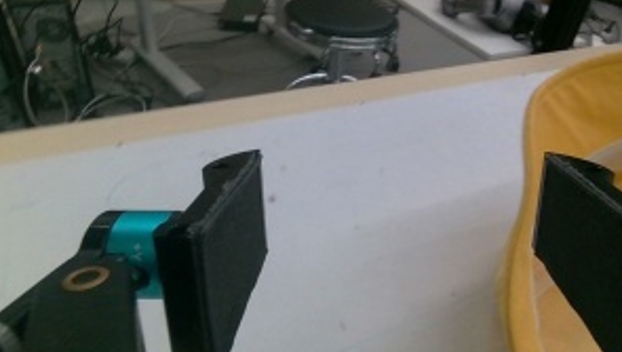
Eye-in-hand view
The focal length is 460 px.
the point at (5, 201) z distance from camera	0.291 meters
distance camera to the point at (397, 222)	0.291 meters
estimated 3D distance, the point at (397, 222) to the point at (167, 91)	1.516 meters
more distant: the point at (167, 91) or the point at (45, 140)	the point at (167, 91)
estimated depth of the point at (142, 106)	1.575 meters
